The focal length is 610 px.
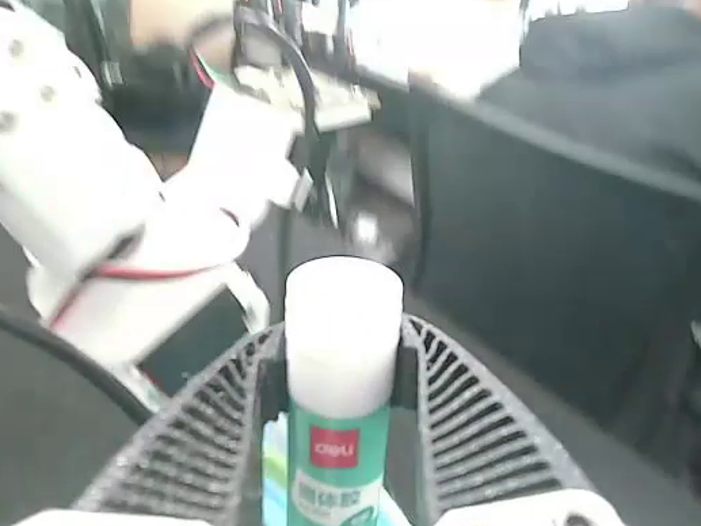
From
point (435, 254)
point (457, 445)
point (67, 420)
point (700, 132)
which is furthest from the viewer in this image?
point (435, 254)

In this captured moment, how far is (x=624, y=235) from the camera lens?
64.0cm

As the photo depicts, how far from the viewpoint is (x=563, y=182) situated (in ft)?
2.150

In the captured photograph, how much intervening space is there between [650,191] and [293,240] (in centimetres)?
38.8

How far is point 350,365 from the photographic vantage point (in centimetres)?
11.4

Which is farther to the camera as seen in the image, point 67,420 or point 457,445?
point 67,420

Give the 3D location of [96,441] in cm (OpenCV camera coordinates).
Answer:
(-15.9, 11.2, 40.1)

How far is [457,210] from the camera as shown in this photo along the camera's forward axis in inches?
30.41

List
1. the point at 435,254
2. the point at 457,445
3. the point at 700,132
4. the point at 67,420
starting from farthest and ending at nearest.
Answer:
the point at 435,254, the point at 700,132, the point at 67,420, the point at 457,445

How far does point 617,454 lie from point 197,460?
48.5 cm

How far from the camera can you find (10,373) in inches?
17.21

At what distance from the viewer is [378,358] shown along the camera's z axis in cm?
11.6

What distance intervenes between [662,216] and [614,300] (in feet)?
0.390

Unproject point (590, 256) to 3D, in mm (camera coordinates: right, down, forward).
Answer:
(267, -7, 675)

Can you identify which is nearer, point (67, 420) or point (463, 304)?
point (67, 420)

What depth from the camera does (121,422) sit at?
419 mm

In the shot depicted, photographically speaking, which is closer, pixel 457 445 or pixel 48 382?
pixel 457 445

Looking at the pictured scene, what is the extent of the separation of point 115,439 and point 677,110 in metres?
0.602

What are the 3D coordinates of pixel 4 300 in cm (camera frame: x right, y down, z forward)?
(-27.6, 2.9, 50.7)

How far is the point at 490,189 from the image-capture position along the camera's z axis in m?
0.722

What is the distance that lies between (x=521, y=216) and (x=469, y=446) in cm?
64.7

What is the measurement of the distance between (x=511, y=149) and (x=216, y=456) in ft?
2.102

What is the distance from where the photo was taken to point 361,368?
11.5 cm
